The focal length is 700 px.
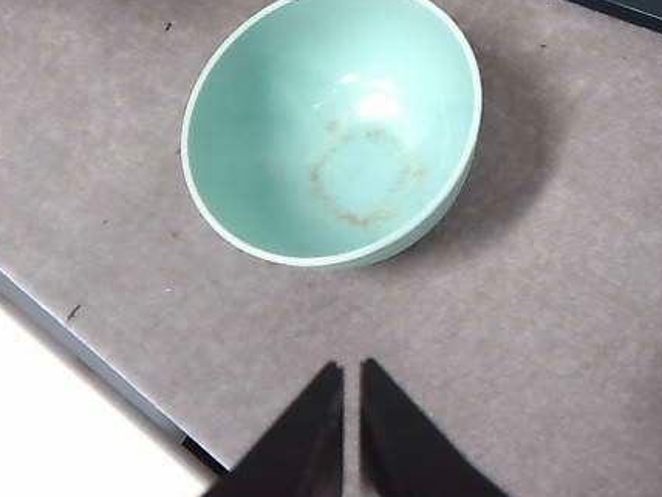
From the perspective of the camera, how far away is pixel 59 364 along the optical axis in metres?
0.333

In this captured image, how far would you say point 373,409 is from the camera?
10.2cm

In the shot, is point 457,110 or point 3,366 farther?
point 3,366

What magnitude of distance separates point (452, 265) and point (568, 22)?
0.122m

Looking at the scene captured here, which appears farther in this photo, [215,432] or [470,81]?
[215,432]

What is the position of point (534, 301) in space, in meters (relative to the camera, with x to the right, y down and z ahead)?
(0.080, 0.021, 0.274)

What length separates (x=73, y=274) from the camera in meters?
0.344

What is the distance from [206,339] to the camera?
1.026ft

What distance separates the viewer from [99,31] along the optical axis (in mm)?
389

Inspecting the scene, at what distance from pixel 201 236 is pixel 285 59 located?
93 millimetres

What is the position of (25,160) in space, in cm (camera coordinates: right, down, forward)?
(-16.3, -4.7, 37.6)

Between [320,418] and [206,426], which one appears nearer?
[320,418]

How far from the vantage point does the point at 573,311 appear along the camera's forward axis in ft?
0.882

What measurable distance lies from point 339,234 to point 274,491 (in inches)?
8.60

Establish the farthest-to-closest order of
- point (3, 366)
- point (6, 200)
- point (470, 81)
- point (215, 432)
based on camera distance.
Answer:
point (6, 200) > point (3, 366) > point (215, 432) > point (470, 81)

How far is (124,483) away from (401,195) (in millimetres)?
170

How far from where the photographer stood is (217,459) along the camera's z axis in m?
0.295

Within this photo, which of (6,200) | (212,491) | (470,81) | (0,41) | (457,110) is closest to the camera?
(212,491)

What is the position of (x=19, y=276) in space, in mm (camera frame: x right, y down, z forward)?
(-155, 14, 354)

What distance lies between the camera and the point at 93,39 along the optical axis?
1.277 ft

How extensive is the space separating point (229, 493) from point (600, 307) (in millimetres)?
217

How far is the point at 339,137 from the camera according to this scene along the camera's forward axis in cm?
31.4

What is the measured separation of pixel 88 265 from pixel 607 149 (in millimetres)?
244
